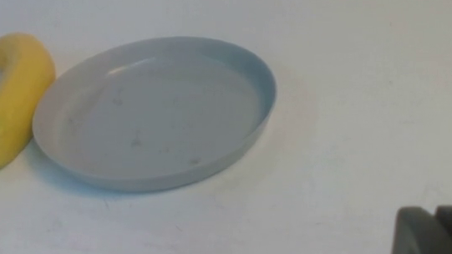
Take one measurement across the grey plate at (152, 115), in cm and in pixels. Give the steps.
Physical span ≈ 18.9 cm
Edges: (34, 137), (275, 92)
Apparent span = √((275 − 34)² + (137 − 92)²) = 245 px
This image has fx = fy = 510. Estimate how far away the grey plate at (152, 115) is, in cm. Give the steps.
Distance from the camera = focal length × physical span / apparent span = 510 × 18.9 / 245 = 39.3 cm
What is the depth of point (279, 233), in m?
0.315
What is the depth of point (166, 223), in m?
0.331
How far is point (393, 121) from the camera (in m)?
0.388
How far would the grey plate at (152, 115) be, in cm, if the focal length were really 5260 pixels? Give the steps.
Distance from the camera = focal length × physical span / apparent span = 5260 × 18.9 / 245 = 405.8 cm
